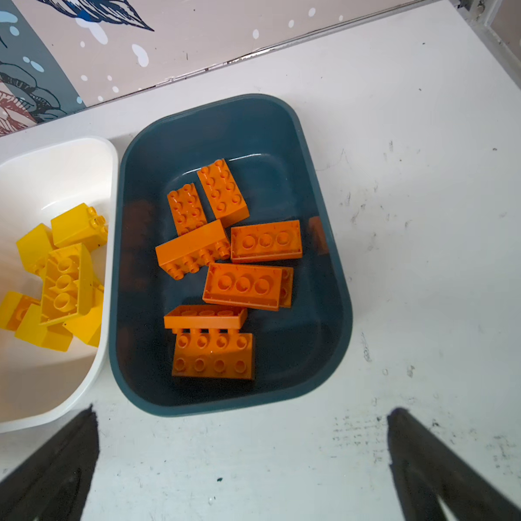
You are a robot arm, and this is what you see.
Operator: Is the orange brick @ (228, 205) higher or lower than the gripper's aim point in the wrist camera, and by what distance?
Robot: up: 4 millimeters
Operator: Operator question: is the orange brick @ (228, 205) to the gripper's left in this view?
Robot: yes
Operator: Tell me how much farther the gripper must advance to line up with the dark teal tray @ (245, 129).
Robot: 254 millimeters
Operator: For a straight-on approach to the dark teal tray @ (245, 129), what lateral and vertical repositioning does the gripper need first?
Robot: right: 1 millimeter / up: 64 millimeters
